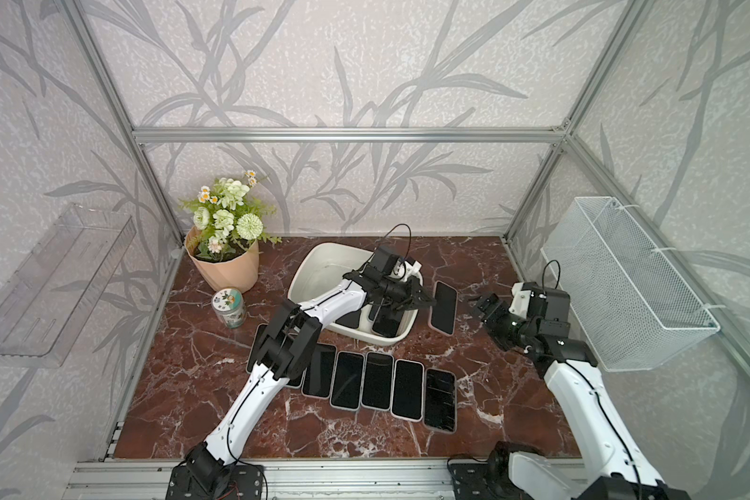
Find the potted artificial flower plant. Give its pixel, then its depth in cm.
(223, 245), 95.1 cm
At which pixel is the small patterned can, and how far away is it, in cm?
(228, 304), 95.0 cm
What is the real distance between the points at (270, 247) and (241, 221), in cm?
34.1
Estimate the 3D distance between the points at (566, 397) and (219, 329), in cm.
82.4
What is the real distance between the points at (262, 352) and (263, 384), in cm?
5.8
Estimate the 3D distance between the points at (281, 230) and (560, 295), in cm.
88.9
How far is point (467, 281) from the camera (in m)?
1.101
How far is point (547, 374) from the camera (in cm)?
55.8
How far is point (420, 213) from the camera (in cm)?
121.3
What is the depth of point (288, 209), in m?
1.193
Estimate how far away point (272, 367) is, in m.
0.667
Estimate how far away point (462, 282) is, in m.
1.104
